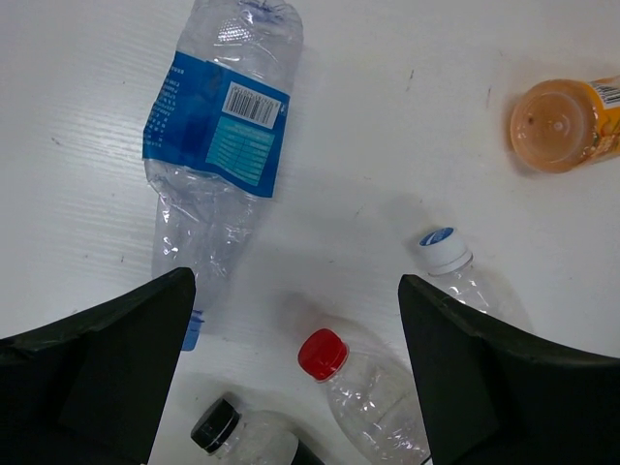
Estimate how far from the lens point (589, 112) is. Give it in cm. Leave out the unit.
23.0

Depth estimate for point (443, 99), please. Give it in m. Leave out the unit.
0.280

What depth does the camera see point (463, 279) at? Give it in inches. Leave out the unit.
11.9

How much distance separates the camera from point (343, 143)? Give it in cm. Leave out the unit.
27.1

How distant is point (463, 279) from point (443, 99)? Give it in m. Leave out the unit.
0.140

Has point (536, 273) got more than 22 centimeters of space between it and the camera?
yes

